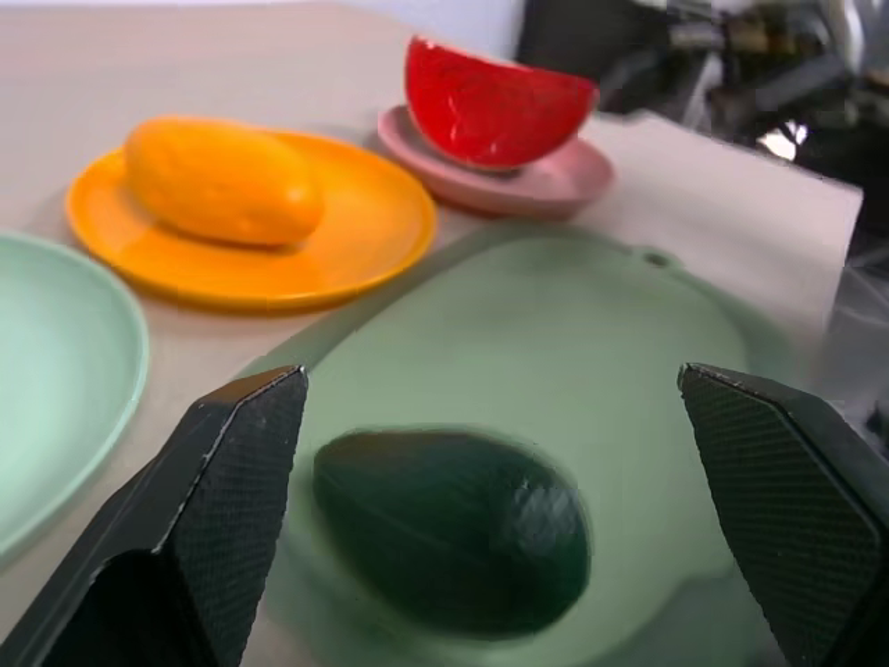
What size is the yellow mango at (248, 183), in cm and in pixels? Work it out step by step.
Real size ≈ 9.6 cm
Edges: (125, 168), (321, 193)
Size in pixels = √((321 - 125)² + (193 - 168)²) = 198 px
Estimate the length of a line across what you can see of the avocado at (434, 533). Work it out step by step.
Real size ≈ 7.6 cm
Edges: (330, 531), (589, 537)
Size in pixels = √((589 - 330)² + (537 - 531)²) = 259 px
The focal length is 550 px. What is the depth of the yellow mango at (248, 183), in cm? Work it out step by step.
Depth = focal length · real size / size in pixels = 550 · 9.6 / 198 = 26.7 cm
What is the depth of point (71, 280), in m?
0.229
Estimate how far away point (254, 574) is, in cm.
7.6
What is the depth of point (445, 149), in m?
0.426
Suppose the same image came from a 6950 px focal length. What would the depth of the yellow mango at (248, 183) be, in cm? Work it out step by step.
Depth = focal length · real size / size in pixels = 6950 · 9.6 / 198 = 337.0 cm
